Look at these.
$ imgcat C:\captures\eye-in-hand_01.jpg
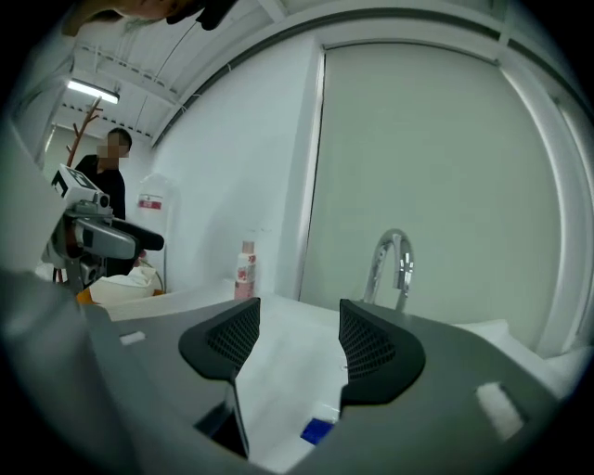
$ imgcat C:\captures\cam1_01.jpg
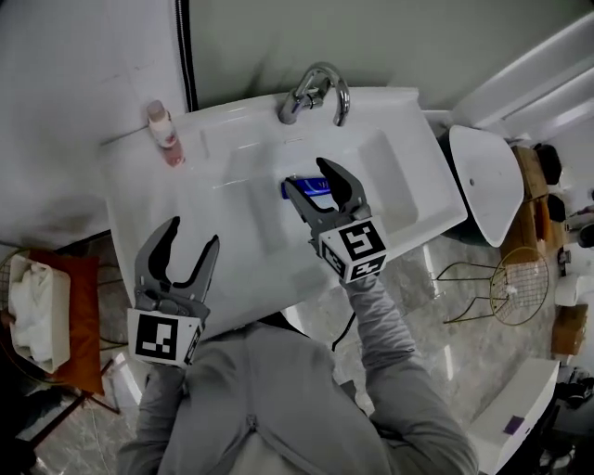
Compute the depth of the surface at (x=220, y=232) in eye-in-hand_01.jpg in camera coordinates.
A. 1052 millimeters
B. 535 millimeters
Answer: B
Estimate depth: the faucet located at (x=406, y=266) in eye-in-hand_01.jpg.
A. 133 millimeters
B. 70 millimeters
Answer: A
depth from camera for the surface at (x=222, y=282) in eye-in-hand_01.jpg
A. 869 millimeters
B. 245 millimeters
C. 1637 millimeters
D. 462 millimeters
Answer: D
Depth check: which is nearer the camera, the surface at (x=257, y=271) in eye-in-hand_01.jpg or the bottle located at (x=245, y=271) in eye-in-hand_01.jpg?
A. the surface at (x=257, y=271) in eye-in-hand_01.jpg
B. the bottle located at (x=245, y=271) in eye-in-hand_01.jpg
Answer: B
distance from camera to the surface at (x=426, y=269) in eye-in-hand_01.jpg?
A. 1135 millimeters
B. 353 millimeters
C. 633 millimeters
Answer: B
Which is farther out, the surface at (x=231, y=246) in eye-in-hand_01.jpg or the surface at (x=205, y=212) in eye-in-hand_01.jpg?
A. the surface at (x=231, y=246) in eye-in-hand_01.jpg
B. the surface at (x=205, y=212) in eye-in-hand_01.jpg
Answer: B
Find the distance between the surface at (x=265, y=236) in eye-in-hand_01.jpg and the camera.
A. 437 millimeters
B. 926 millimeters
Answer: A
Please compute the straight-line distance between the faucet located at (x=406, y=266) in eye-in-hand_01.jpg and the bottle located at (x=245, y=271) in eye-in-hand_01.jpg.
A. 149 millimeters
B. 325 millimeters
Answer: B
